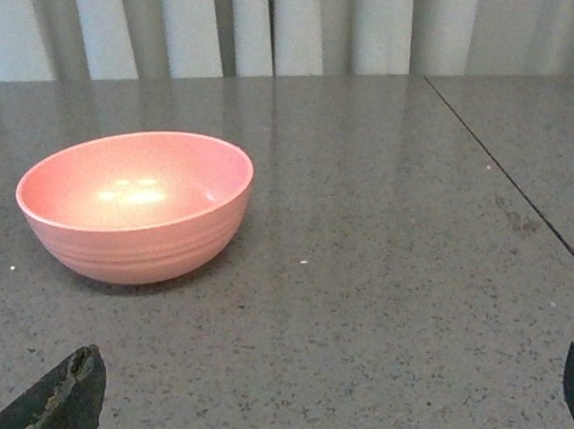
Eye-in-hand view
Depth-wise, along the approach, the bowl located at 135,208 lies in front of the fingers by 26.9 cm.
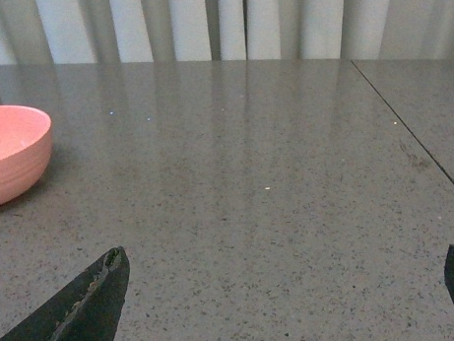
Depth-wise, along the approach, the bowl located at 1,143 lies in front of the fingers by 26.2 cm.
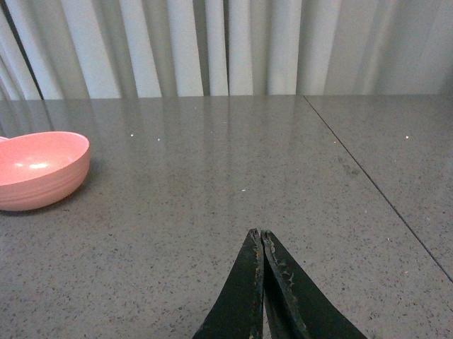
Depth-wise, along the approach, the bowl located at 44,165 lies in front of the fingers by 25.7 cm.
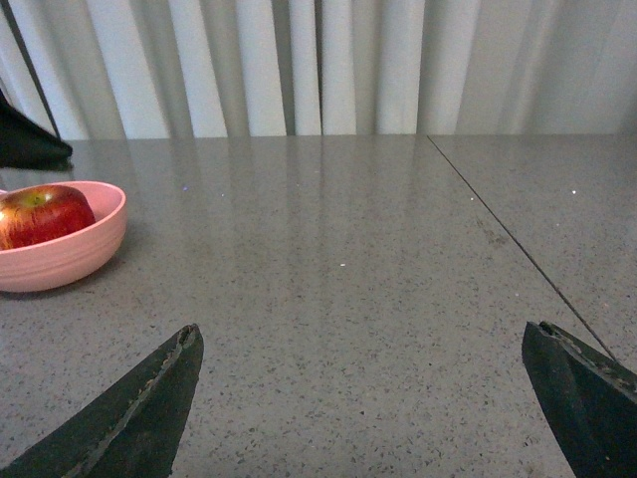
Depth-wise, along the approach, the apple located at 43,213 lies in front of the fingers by 19.7 cm.
